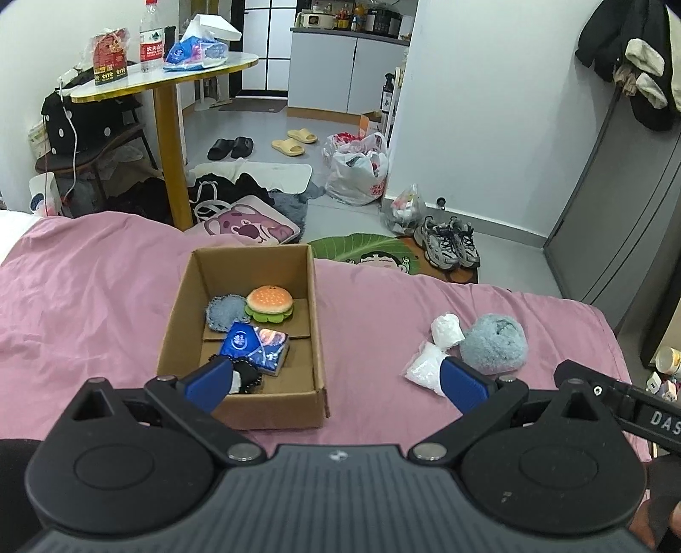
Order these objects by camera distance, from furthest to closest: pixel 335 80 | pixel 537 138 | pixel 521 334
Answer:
pixel 335 80
pixel 537 138
pixel 521 334

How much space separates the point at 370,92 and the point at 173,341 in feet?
7.12

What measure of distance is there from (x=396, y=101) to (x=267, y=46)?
5.612ft

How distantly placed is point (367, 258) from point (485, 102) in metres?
0.76

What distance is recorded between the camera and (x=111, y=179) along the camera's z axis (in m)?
1.06

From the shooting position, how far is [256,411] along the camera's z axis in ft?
0.76

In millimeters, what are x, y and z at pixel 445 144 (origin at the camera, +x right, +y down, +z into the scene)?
(427, -550, 1107)

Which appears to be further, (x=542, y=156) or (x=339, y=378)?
(x=542, y=156)

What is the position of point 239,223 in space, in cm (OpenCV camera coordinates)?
(-32.2, -20.2, 100.8)

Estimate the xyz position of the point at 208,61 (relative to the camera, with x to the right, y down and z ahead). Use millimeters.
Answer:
(-265, -460, 496)

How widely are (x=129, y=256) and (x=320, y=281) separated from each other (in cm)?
30.4

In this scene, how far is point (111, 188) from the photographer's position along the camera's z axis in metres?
1.05

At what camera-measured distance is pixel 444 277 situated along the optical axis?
1079mm

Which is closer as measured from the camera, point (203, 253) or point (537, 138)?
point (203, 253)

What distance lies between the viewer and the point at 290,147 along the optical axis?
160.1 cm

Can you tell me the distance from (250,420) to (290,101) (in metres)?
2.29

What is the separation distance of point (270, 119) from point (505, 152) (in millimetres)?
1643

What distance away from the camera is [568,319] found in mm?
418

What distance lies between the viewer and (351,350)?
1.197 ft

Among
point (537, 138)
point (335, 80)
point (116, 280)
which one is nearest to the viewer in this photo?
point (116, 280)

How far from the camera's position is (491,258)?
3.987ft

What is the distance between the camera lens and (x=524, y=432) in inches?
2.33

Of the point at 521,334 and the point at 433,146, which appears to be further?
the point at 433,146
